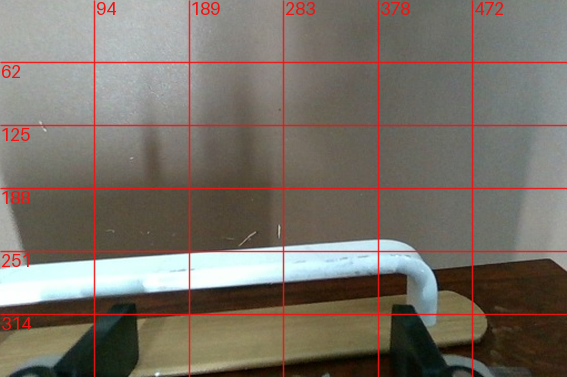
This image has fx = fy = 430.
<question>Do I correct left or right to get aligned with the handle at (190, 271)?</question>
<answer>left</answer>
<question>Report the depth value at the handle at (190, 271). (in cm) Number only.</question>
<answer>14.1</answer>
